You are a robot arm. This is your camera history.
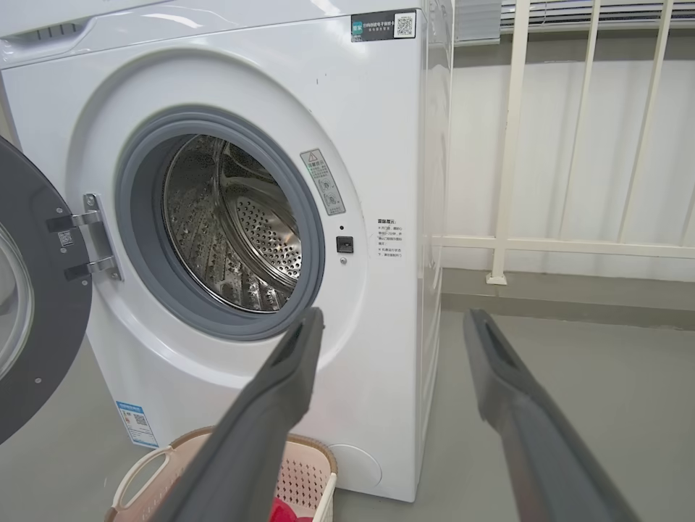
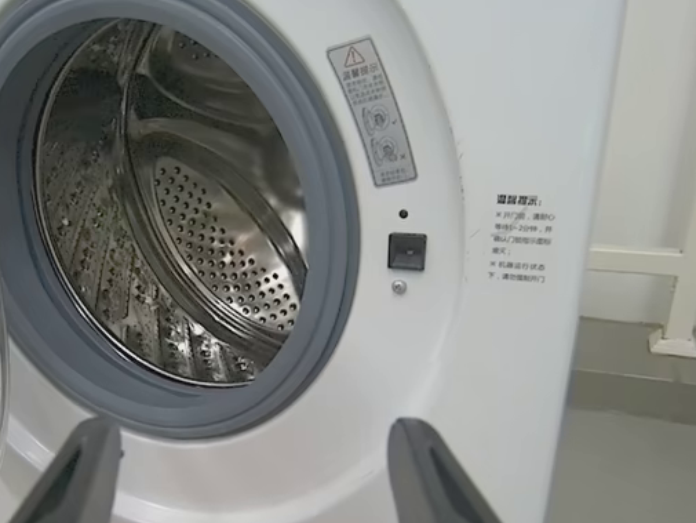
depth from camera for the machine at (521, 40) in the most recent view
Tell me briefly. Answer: The machine at (521, 40) in the most recent view sits about 34.3 cm away.
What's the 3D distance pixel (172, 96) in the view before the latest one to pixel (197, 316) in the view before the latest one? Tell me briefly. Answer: About 31.6 cm.
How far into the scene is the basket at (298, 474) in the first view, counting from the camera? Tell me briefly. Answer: Somewhere near 56.4 cm.
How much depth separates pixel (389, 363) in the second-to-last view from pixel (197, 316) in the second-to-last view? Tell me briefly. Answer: It's 11.4 cm deeper.
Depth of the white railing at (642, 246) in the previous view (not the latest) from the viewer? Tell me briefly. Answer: Roughly 100.5 cm.
